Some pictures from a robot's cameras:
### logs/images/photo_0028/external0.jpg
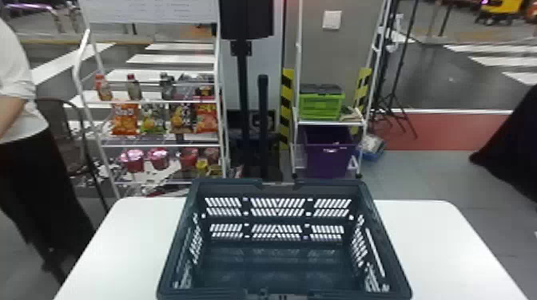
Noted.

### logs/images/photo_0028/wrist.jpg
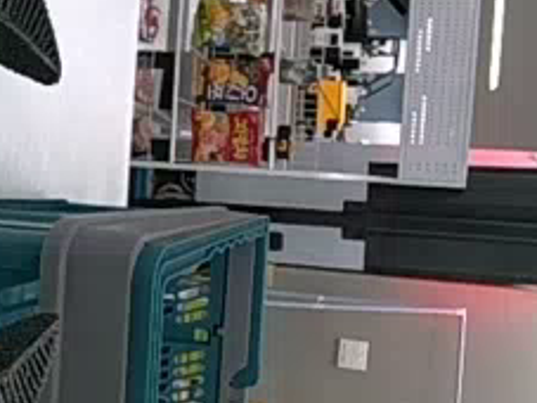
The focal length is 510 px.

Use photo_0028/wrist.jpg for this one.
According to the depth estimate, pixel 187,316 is 21 inches from the camera.
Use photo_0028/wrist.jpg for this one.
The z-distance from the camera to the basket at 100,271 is 9 inches.
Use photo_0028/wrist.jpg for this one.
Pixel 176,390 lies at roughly 21 inches from the camera.
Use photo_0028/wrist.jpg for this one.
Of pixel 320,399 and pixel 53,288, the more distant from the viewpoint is pixel 320,399.
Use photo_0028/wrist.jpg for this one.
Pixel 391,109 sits 217 inches from the camera.
